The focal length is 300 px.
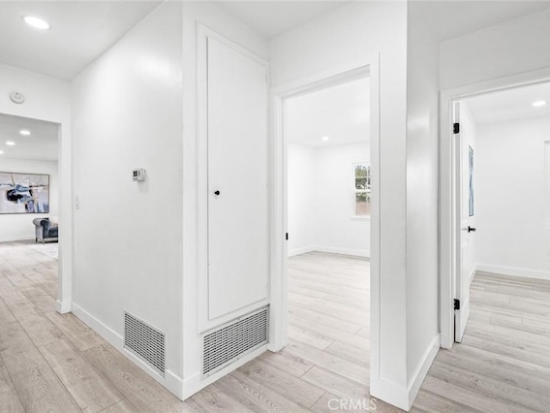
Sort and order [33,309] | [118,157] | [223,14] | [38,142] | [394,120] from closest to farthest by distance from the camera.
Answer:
1. [394,120]
2. [223,14]
3. [118,157]
4. [33,309]
5. [38,142]

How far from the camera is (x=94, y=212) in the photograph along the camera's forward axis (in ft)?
9.33

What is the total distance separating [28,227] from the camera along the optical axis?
9466 millimetres

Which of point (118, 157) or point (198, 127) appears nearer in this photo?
point (198, 127)

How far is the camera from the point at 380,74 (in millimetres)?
1789

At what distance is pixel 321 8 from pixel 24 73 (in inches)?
118

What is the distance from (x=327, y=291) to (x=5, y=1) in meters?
4.11

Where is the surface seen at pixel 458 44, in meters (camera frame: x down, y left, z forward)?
(-1.33, -1.51, 2.39)

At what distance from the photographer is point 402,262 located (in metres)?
1.72

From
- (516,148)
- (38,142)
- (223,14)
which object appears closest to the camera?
(223,14)

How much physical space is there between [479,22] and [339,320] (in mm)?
2840

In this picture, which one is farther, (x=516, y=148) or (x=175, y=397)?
(x=516, y=148)

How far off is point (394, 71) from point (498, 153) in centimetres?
451

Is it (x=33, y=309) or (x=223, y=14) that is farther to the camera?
(x=33, y=309)

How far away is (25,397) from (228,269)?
1.46 m

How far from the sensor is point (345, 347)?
8.12 ft

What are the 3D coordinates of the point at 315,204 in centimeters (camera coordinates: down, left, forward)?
(-6, -104, 758)

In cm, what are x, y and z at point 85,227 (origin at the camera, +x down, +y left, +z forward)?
(21, 188, 300)

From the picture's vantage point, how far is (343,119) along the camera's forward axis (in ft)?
16.3

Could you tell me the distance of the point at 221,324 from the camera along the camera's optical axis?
208cm

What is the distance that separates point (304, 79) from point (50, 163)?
35.0ft

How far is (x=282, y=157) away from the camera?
2433 mm

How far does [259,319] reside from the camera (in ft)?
7.86
